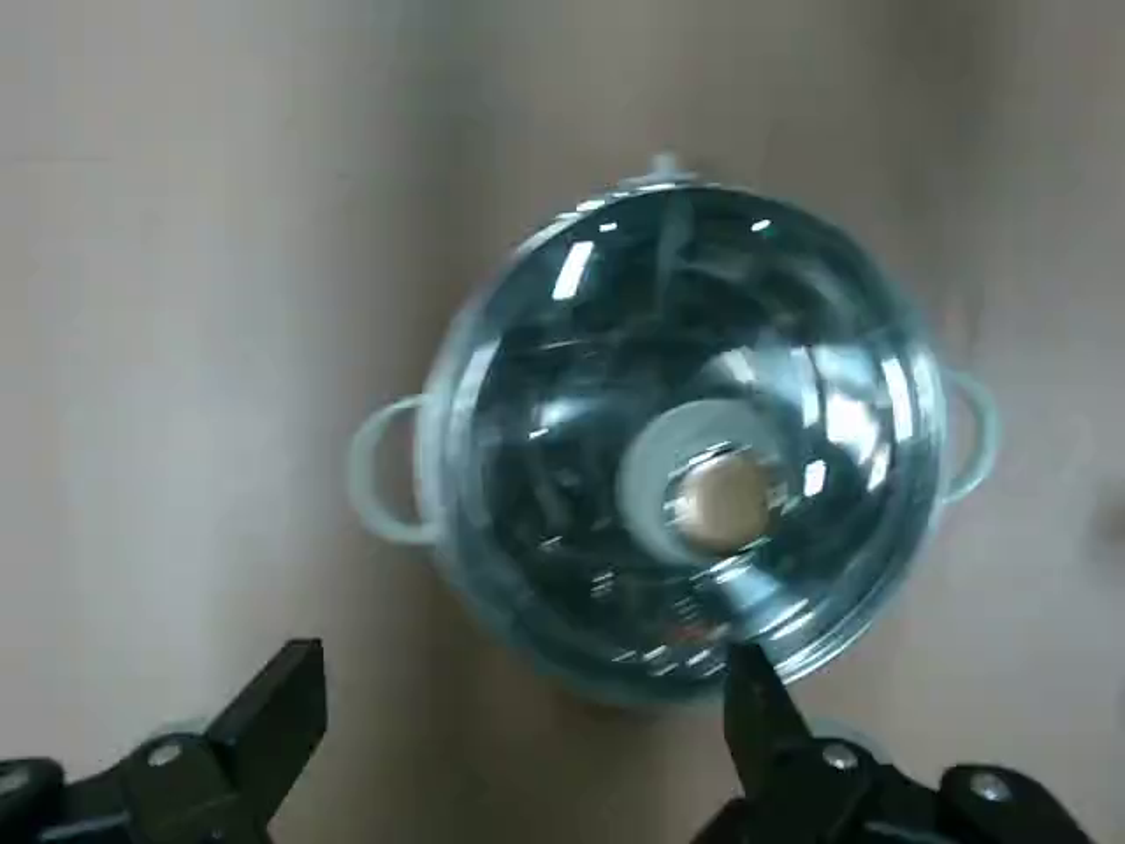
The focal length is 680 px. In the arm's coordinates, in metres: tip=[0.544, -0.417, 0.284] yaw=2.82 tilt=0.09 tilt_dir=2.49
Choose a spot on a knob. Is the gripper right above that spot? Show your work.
Knob: pixel (714, 500)
Where the gripper would land: (522, 473)
Offset right in the image ≈ 0.068 m
Offset up in the image ≈ 0.012 m, ignoring height (the point only appears below the landing spot because of the viewpoint)
Image right, in the arm's axes = (cos(yaw), sin(yaw)) = (cos(2.82), sin(2.82)) = (-0.949, 0.316)
Image up, in the arm's axes = (-sin(yaw), cos(yaw)) = (-0.316, -0.949)
Move = offset right × image right + offset up × image up = 0.068 × (-0.949, 0.316) + 0.012 × (-0.316, -0.949) = (-0.068, 0.010) m
Target = tip + move = (0.544, -0.417) + (-0.068, 0.010) = (0.476, -0.407) m
Distance to move = √((-0.068)² + 0.010²) = 0.069 m
Lined up (within 0.02 m)? 0.069 ≥ 0.02, so no
